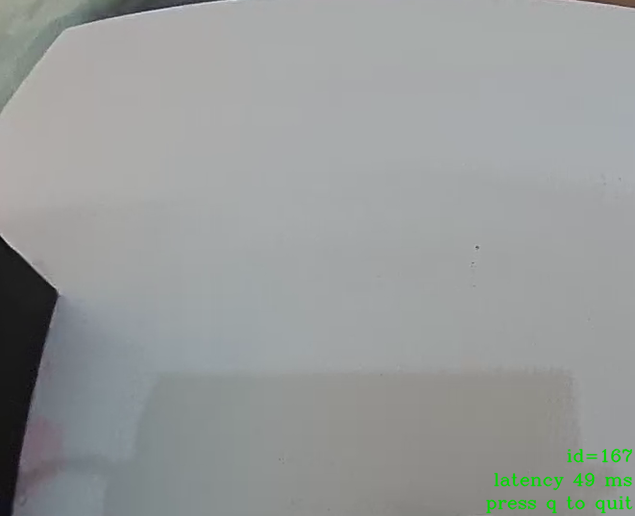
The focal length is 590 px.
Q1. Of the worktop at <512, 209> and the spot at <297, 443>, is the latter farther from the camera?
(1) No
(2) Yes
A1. 1

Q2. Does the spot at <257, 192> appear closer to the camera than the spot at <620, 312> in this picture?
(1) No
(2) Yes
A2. 1

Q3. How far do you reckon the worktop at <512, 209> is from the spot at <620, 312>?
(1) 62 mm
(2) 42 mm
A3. 2

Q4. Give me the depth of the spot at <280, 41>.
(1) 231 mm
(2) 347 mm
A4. 1

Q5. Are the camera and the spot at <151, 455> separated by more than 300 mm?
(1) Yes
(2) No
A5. 2

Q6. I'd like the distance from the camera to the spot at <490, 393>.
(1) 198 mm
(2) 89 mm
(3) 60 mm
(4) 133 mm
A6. 4

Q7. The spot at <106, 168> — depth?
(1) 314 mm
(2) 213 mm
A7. 2

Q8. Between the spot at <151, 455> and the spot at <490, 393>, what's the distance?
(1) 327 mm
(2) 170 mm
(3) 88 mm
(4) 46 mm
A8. 3

